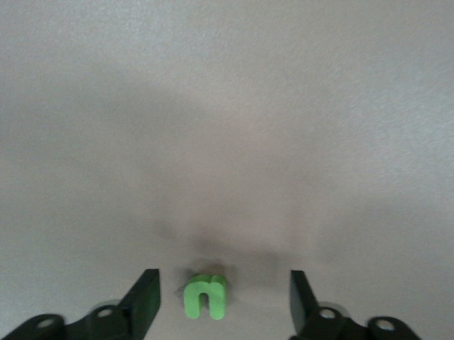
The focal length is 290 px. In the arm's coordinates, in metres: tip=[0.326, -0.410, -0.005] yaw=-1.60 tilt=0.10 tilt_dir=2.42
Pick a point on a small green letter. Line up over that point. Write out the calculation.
Small green letter: pixel (212, 286)
Going straight down, the gripper lands at: (224, 292)
Gap right in the picture ≈ -0.006 m
Gap up in the picture ≈ 0.006 m
Picture right, in the arm's axes = (cos(yaw), sin(yaw)) = (cos(-1.60), sin(-1.60)) = (-0.029, -1.000)
Picture up, in the arm's axes = (-sin(yaw), cos(yaw)) = (1.000, -0.029)
Move = gap right × picture right + gap up × picture up = -0.006 × (-0.029, -1.000) + 0.006 × (1.000, -0.029) = (0.006, 0.006) m
New position = tip + move = (0.326, -0.410) + (0.006, 0.006) = (0.332, -0.404) m
Distance to move = √(0.006² + 0.006²) = 0.008 m
Lined up before moving (within 0.02 m)? 0.008 < 0.02, so yes
